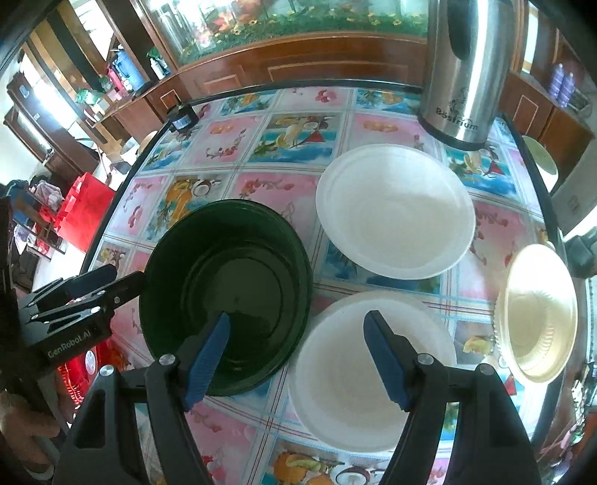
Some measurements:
Operator: Distance between pixel (158, 159) and pixel (406, 270) please
[millimetres] Leave out the unit.
Robot: 494
Operator: I'm wondering how far pixel (293, 224) is from pixel (380, 425). [millimetres] Leave out the unit.
Robot: 223
Operator: Is the gap between the camera and pixel (258, 412) smaller than 100 mm?
Robot: no
Operator: Please verify whether the lens is less than 90 mm from pixel (406, 270).
Robot: no
Operator: how far away is pixel (292, 171) from the camera in this shot
[millimetres] Leave out the unit.
Robot: 291
Operator: Camera-to-pixel (293, 224) range in millimetres? Leave out the unit.
Robot: 257
Operator: How far from pixel (247, 197) is pixel (292, 171) in millimetres? Leave out the unit.
Robot: 68
Operator: From the camera's point of view, which is nearer: pixel (380, 425) or pixel (158, 159)?
Robot: pixel (380, 425)
